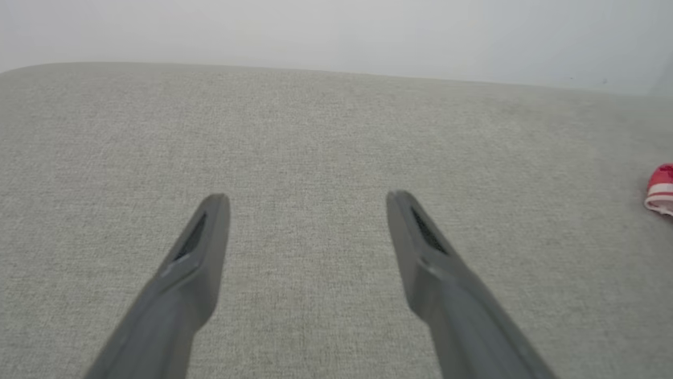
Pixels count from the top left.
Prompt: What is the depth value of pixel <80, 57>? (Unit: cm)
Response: approx. 56.9cm

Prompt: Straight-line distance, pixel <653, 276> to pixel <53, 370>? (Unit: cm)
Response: approx. 34.0cm

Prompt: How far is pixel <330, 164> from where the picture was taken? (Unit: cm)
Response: approx. 30.4cm

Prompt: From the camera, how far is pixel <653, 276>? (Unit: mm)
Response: approx. 262mm

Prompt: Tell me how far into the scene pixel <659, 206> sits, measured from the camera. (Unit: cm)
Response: approx. 30.2cm

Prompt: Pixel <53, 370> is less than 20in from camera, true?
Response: yes

